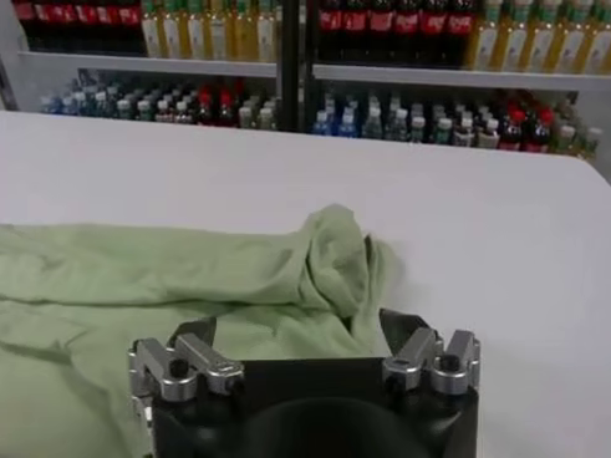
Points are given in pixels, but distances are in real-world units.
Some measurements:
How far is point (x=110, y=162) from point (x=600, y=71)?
127 cm.
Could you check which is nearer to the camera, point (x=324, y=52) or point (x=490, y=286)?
Point (x=490, y=286).
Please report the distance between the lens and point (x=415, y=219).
43 cm.
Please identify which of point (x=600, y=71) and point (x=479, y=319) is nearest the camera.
Point (x=479, y=319).
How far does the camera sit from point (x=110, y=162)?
52 cm.
